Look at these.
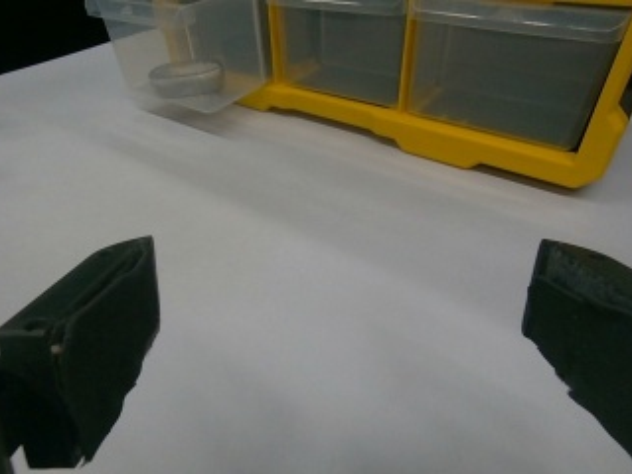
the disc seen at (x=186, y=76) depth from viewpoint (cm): 32.3
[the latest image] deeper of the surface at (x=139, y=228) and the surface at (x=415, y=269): surface at (x=139, y=228)
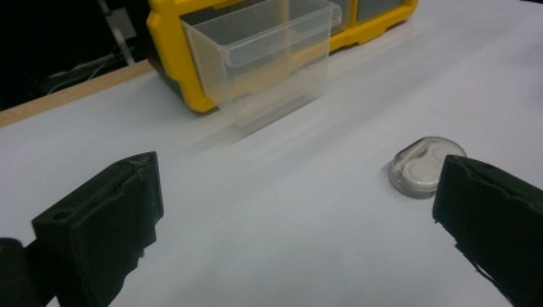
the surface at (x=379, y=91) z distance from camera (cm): 32.5
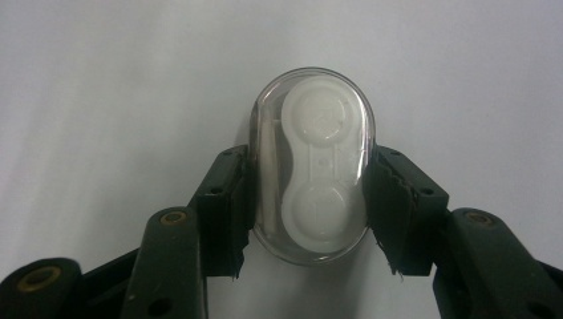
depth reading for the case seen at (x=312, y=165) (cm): 8.0
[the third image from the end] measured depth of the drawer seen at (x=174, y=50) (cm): 31.2
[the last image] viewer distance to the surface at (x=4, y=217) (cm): 11.6
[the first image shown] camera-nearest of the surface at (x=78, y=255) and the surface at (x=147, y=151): surface at (x=78, y=255)
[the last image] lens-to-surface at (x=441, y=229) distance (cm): 6.8
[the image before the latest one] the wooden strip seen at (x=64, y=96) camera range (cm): 41.0
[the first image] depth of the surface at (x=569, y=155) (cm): 26.8
